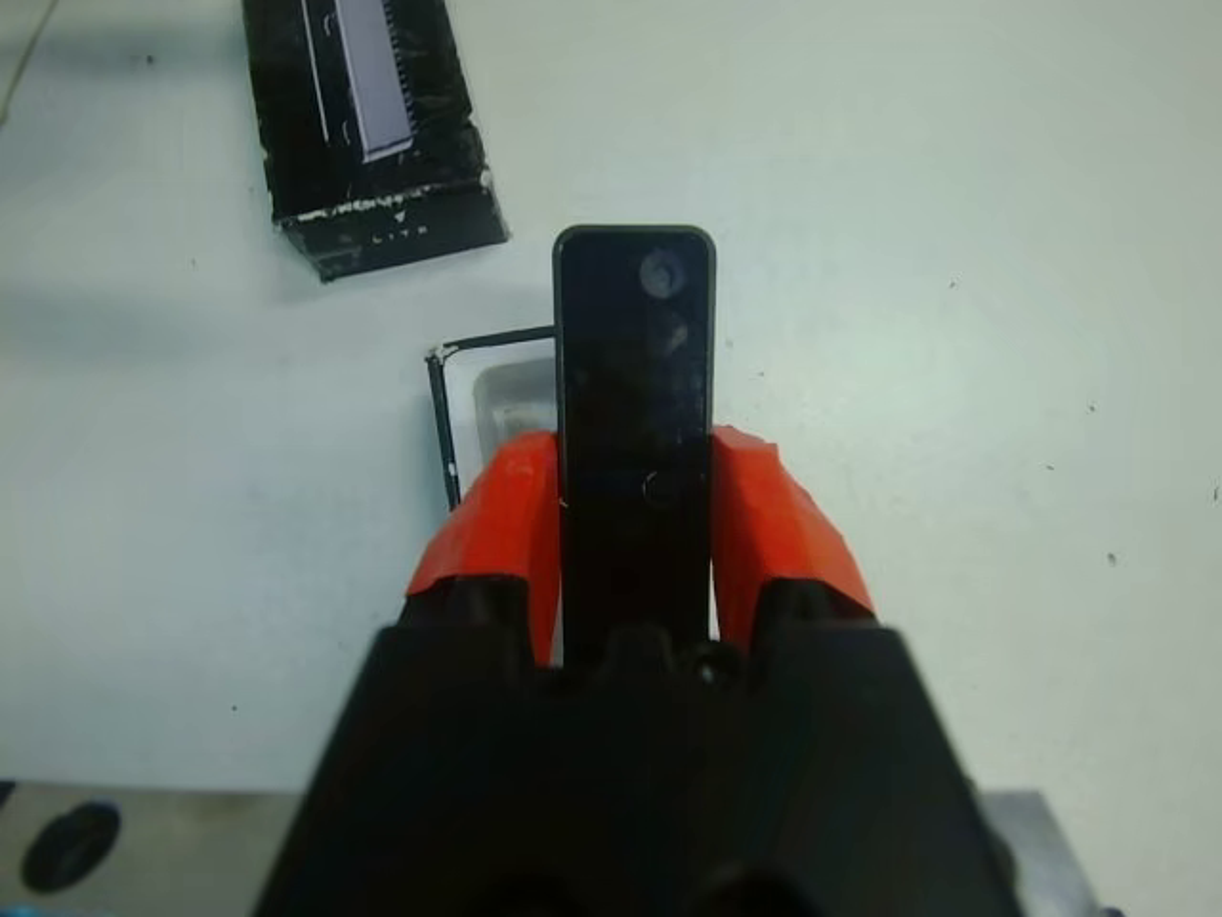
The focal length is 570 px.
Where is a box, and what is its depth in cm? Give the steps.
Location: (379, 182)
Edges: (262, 145), (467, 100)
Size in the image = √((467 − 262)² + (145 − 100)²) = 210 px
Real size ≈ 5.5 cm
Depth = focal length × real size ÷ size in the image = 570 × 5.5 ÷ 210 = 14.9 cm
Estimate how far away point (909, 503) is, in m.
0.166
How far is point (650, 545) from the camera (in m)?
0.116
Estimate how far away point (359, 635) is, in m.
0.152
